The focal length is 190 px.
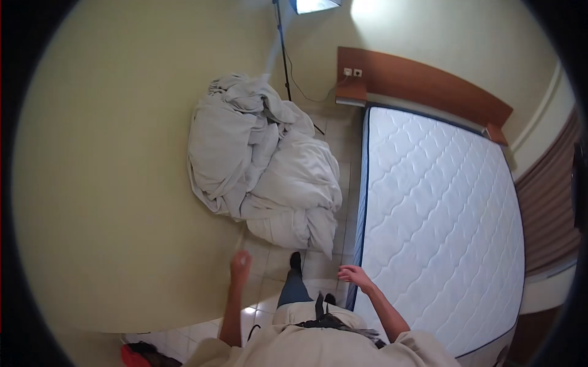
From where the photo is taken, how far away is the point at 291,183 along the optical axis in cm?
89.0

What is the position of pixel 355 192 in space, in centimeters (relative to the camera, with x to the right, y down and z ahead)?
(54.4, 6.9, 178.7)

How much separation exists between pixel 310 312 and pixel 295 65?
180.7cm

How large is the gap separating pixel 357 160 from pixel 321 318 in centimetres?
180.5

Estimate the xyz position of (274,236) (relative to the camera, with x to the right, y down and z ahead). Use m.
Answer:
(-0.136, 0.277, 0.985)

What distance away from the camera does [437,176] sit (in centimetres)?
120.9

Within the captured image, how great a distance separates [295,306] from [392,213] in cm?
82.6

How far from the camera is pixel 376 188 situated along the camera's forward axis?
117.2 centimetres

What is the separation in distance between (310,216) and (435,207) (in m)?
0.892

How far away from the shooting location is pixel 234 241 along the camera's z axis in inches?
57.96

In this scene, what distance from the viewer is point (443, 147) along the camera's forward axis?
1.413 m

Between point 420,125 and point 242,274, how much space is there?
6.027ft

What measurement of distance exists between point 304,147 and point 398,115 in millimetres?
1158

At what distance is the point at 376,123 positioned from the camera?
4.624 feet

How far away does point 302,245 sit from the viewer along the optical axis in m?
1.039

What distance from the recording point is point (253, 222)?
3.355 feet

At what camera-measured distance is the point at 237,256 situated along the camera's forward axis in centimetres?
59.2

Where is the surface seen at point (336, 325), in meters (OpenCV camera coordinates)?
(0.102, 0.394, 0.415)

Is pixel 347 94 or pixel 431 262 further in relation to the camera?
pixel 347 94
